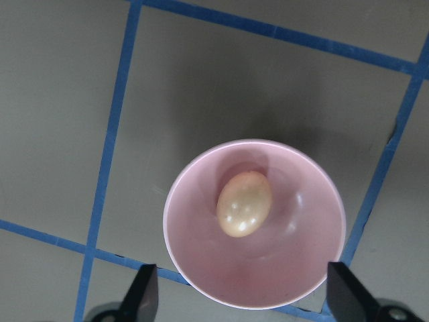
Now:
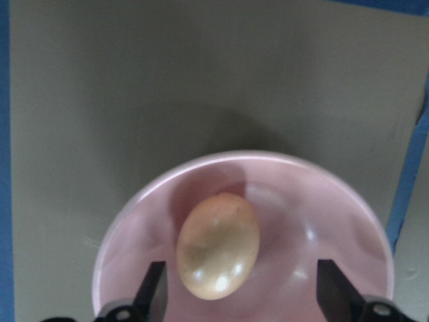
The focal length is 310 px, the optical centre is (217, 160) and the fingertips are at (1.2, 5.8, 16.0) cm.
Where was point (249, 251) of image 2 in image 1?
[263, 210]
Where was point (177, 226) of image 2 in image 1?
[219, 187]
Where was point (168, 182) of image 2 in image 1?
[216, 152]
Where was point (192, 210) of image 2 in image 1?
[231, 179]
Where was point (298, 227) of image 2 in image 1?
[295, 199]
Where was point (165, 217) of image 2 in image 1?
[211, 178]
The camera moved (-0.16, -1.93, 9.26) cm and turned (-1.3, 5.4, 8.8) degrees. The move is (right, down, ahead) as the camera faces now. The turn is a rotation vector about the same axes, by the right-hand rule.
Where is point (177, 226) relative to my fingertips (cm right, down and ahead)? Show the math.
In image 1: (219, 187)
Lens distortion: small
Corrected for the turn = (219, 187) rotated by (1.3, -5.4, -8.8) degrees = (193, 182)
Parallax in y = 182 - 226 = -44 px
Pixels from centre = 182 - 160 = 22 px
Depth = (focal length * move down - pixels from centre * move ahead) / parallax = (310 * (-1.93) - 22 * 9.26) / (-44) = (-598.3 - 203.72) / (-44) = -802.02 / (-44) = 18.2 cm
Right of the camera = (x - centre x) * depth / focal length = (177 - 217) * 18.2 / 310 = -2.3 cm
Down from the camera = (y - centre y) * depth / focal length = (226 - 160) * 18.2 / 310 = 3.9 cm
Offset = (right, down, depth) - fingertips = (-2.3, 3.9, 18.2) - (1.2, 5.8, 16.0) = (-3.5, -1.9, 2.2) cm
Between the fingers? no
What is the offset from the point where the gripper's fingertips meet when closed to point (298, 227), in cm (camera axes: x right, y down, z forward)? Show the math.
In image 1: (295, 199)
Lens distortion: small
Corrected for the turn = (295, 199) rotated by (1.3, -5.4, -8.8) degrees = (269, 181)
Parallax in y = 181 - 227 = -46 px
Pixels from centre = 181 - 160 = 21 px
Depth = (focal length * move down - pixels from centre * move ahead) / parallax = (310 * (-1.93) - 21 * 9.26) / (-46) = (-598.3 - 194.46) / (-46) = -792.76 / (-46) = 17.2 cm
Right of the camera = (x - centre x) * depth / focal length = (298 - 217) * 17.2 / 310 = 4.5 cm
Down from the camera = (y - centre y) * depth / focal length = (227 - 160) * 17.2 / 310 = 3.7 cm
Offset = (right, down, depth) - fingertips = (4.5, 3.7, 17.2) - (1.2, 5.8, 16.0) = (3.3, -2.1, 1.2) cm
Between the fingers? no
